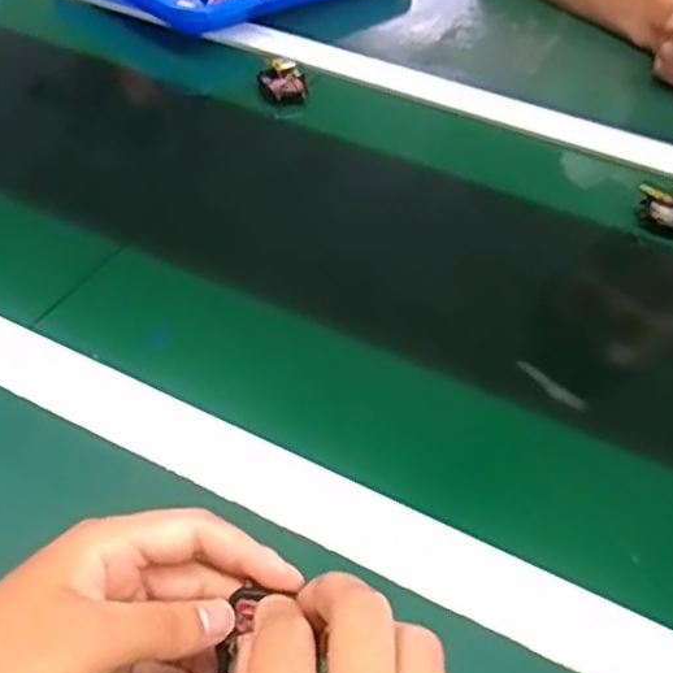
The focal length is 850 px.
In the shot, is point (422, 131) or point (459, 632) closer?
point (459, 632)

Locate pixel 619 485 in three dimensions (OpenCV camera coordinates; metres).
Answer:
(0.140, 0.075, 0.436)

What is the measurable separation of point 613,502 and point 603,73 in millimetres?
518

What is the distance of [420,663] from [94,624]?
106 millimetres

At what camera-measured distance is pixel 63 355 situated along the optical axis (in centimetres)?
45.6

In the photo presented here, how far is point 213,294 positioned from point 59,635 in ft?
0.91

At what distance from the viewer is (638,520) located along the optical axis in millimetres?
425

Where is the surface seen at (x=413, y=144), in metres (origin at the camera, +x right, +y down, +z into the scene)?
(0.068, -0.171, 0.767)

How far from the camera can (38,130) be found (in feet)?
4.41

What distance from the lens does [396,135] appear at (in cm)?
76.6

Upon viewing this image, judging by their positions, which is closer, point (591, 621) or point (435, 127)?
point (591, 621)

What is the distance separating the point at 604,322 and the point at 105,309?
0.75m

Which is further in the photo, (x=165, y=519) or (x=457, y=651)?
(x=457, y=651)

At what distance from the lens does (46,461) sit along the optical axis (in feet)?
1.34

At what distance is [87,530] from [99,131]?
1211 millimetres

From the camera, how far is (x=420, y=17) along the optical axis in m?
0.85

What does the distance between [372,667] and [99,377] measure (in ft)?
0.85

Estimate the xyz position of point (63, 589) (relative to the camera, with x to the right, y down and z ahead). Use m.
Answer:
(-0.094, 0.087, 0.283)

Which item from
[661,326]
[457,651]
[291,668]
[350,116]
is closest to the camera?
[291,668]

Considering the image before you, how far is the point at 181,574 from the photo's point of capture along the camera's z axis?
1.046 feet

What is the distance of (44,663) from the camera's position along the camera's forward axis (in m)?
0.26

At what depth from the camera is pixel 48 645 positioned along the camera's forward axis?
266 millimetres

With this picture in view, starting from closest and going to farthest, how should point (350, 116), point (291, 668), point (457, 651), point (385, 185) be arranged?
point (291, 668)
point (457, 651)
point (350, 116)
point (385, 185)
